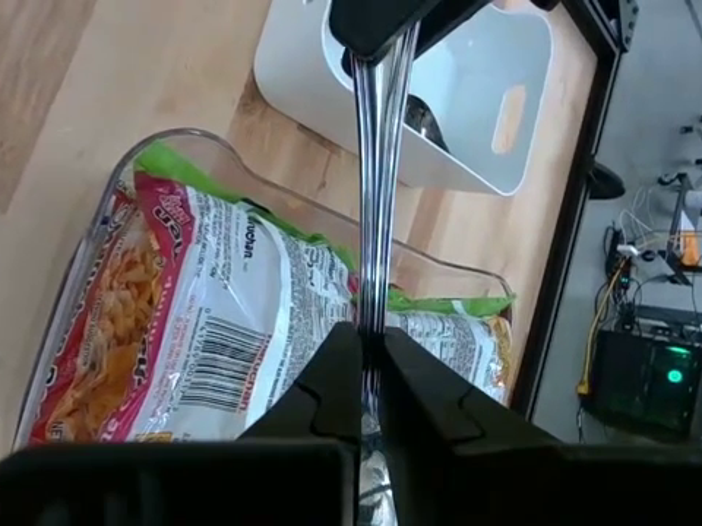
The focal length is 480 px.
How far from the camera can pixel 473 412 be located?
0.217 ft

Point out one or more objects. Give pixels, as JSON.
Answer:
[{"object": "thin metal rod", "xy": [367, 190]}]

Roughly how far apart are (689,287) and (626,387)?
0.997 m

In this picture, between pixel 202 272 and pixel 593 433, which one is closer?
pixel 202 272

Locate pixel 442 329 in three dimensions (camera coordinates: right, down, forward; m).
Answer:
(0.043, 0.032, 0.230)

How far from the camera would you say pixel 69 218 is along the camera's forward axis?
0.230m

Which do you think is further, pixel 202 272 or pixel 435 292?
pixel 435 292

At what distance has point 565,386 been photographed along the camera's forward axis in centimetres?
274.9

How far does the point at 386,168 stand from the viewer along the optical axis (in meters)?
0.095

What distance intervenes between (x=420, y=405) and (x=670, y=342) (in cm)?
326.4

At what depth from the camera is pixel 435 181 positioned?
356 mm

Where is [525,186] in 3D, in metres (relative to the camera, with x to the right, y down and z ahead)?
(0.183, -0.081, 0.509)

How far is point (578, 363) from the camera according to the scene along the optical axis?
9.294 feet

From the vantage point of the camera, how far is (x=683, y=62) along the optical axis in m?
3.507

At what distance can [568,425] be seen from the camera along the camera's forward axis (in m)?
2.815

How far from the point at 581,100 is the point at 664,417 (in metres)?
2.683

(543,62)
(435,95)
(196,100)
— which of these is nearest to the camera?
(196,100)
